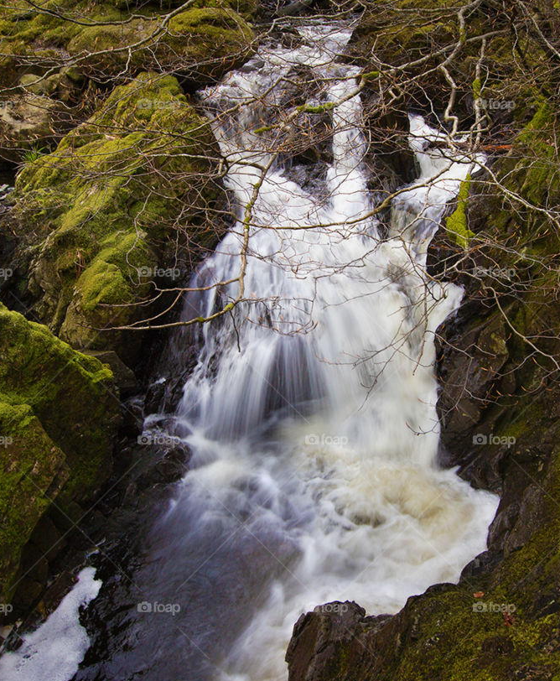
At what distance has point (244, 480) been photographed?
6312mm

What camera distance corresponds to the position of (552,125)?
570 centimetres

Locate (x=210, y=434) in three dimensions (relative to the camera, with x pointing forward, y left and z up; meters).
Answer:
(6.82, 0.90, -1.23)

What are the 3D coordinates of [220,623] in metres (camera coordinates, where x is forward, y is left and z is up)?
(4.77, 0.53, -2.60)

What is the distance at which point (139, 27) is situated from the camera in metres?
10.1

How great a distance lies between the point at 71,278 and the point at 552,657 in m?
6.91

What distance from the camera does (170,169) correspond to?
718 centimetres

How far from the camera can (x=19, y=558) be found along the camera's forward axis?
14.4 ft

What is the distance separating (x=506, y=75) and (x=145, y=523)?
24.9ft

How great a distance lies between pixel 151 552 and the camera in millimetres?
5451

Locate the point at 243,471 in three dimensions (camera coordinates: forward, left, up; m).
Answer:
(6.43, 0.44, -1.63)

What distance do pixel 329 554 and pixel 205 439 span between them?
228 cm

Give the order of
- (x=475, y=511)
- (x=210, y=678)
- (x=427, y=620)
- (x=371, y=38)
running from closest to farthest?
1. (x=427, y=620)
2. (x=210, y=678)
3. (x=475, y=511)
4. (x=371, y=38)

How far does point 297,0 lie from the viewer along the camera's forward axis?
14.0 m

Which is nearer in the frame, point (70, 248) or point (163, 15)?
point (70, 248)

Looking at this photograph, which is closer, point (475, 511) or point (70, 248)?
point (475, 511)

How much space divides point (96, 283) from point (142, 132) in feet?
9.34

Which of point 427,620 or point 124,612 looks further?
point 124,612

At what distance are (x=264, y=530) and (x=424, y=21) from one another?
7.28m

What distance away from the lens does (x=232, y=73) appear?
10.6 m

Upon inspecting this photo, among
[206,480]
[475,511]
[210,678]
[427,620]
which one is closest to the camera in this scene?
[427,620]

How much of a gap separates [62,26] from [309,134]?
8.89m

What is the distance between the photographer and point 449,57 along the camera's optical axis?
15.3ft
